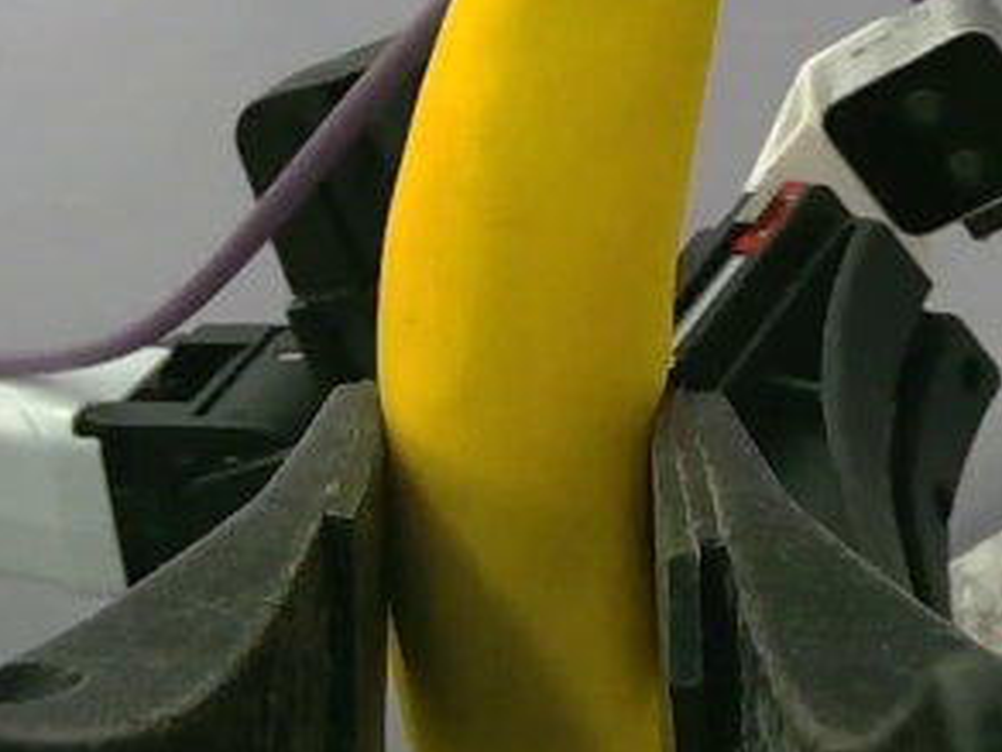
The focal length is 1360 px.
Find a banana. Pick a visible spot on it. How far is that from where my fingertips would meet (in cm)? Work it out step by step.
Where the fingertips would meet: pixel (538, 409), depth ≈ 14.9 cm
Banana: pixel (537, 218), depth ≈ 12.5 cm
Ahead = object depth - fingertip depth = 12.5 - 14.9 = -2.4 cm
Right of the fingertips ≈ 0.1 cm
Down from the fingertips ≈ -2.1 cm
Straight-line distance = √(ahead² + right² + down²) = √((-2.4)² + 0.1² + (-2.1)²) = 3.2 cm
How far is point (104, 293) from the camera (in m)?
0.67
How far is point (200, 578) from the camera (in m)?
0.09
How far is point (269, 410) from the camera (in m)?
0.34
